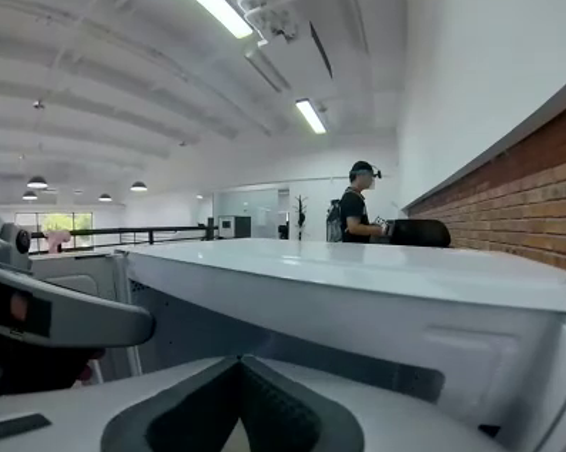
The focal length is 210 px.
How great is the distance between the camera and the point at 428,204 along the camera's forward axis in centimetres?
244.8

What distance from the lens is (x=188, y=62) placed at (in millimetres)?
2518

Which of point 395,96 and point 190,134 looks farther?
point 190,134

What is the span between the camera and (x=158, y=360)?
9.06 inches

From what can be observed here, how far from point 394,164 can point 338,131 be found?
1289mm

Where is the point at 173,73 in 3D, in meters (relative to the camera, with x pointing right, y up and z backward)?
(-1.476, 2.270, -2.549)

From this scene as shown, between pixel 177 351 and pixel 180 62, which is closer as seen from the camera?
pixel 177 351

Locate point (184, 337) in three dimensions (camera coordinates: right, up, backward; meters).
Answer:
(-0.146, -0.169, -0.277)

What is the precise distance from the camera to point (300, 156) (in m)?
4.822

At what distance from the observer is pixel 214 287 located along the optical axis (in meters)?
0.132

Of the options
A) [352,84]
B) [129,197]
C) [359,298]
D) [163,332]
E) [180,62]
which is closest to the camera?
[359,298]

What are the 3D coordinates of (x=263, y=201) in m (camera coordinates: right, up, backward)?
(-0.460, 0.575, -5.059)

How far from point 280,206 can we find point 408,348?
193.13 inches

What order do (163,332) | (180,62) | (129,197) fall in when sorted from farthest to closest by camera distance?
1. (129,197)
2. (180,62)
3. (163,332)

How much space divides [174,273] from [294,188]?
4843mm

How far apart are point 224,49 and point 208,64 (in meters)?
0.389

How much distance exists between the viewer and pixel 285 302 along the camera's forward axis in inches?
4.21

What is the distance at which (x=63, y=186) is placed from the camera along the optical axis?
366.6 cm

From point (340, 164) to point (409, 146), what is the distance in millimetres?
1791

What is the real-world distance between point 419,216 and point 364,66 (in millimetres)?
2092

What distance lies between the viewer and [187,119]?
387.3 centimetres

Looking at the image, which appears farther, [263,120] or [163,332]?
[263,120]

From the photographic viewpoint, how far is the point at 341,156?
4.499 metres
